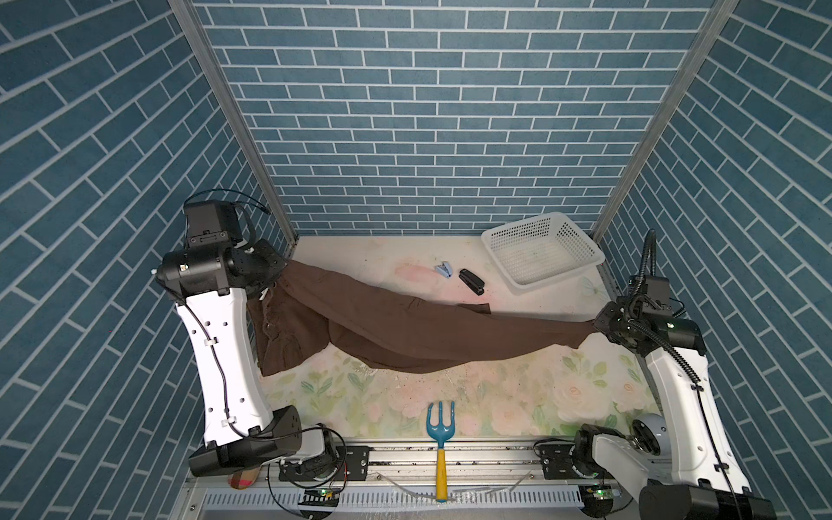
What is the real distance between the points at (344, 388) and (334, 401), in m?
0.040
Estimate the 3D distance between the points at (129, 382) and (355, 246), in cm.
73.0
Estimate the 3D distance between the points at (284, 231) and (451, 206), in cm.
64.4
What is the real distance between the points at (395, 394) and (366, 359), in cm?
12.9
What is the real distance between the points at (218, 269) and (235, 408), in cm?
16.7
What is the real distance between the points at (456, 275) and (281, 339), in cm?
58.9
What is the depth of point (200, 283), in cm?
38.8
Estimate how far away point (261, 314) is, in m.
0.676
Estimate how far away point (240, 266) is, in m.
0.428
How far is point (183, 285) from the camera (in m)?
0.383
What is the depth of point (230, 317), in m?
0.391
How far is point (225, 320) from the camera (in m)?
0.387
